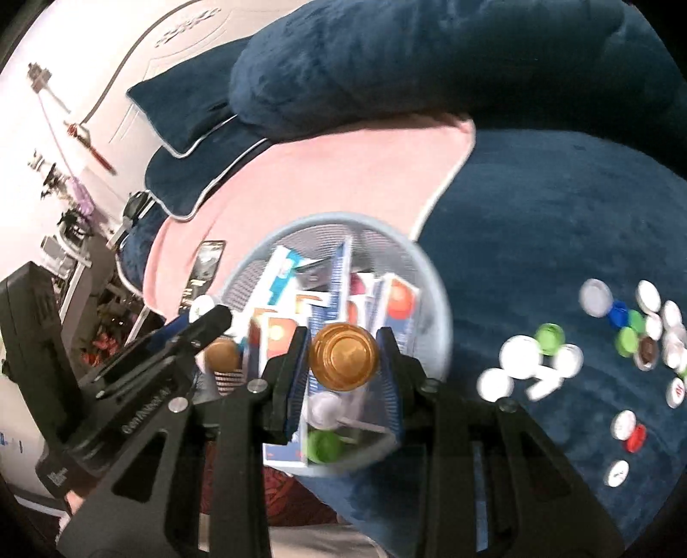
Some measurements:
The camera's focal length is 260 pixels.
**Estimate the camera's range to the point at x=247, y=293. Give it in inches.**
11.2

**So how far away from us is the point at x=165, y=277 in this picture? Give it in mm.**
478

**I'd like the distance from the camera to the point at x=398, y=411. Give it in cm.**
7.4

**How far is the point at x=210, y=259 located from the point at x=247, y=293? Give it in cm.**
19.9

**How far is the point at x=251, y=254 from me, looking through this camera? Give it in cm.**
28.2

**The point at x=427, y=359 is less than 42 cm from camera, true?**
yes

